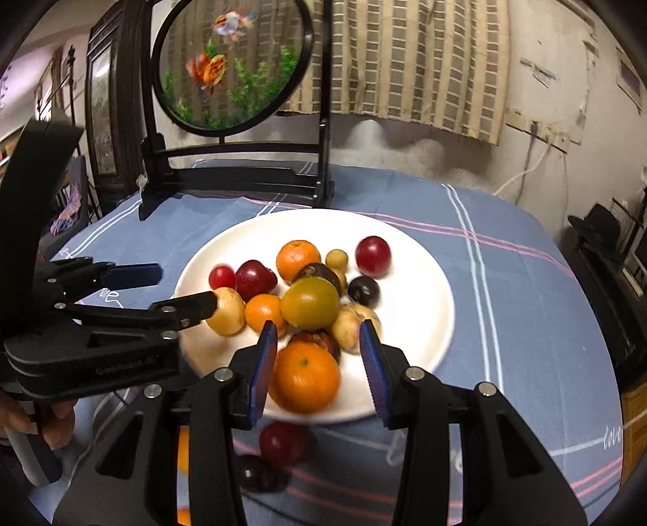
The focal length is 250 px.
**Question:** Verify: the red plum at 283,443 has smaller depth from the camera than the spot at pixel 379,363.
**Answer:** No

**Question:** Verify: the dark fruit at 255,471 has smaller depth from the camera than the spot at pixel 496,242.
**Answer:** Yes

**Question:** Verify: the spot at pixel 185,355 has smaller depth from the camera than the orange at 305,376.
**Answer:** No

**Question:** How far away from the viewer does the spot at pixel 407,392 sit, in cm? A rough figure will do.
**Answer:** Around 7 centimetres

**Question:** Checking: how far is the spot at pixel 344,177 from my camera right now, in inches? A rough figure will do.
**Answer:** Around 18 inches

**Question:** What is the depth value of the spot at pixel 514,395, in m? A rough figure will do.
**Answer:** Around 0.14 metres

